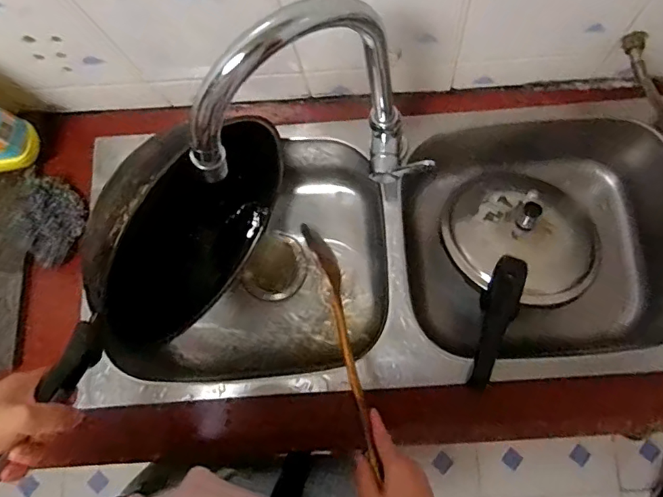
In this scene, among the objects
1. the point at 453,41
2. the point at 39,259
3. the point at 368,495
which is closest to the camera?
the point at 368,495

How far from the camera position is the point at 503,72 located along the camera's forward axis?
63.0 centimetres

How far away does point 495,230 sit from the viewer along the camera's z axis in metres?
0.689

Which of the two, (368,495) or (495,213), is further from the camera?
(495,213)

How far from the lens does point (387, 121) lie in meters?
0.576

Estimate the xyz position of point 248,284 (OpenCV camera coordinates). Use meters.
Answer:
(-0.129, 0.057, 0.822)

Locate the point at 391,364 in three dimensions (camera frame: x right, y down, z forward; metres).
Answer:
(0.078, 0.143, 0.610)

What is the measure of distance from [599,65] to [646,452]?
44.91 inches

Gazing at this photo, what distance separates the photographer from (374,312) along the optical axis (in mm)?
773

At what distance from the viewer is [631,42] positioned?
0.555m

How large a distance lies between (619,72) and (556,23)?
7.08 inches

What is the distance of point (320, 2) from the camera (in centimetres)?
35.8

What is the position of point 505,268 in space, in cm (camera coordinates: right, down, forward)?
(24.0, 2.6, 64.6)

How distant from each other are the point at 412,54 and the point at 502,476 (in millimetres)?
1176

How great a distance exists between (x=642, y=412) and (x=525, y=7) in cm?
50.1

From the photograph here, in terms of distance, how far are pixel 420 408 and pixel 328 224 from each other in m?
0.339

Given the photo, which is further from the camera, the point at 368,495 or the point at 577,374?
the point at 577,374

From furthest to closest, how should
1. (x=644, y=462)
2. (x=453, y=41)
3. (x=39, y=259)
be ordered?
(x=644, y=462), (x=39, y=259), (x=453, y=41)

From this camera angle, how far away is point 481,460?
1332 mm

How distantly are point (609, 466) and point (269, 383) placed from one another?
1.127m

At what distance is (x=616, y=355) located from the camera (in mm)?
572

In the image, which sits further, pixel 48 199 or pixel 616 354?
pixel 48 199

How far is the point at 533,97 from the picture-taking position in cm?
66.4
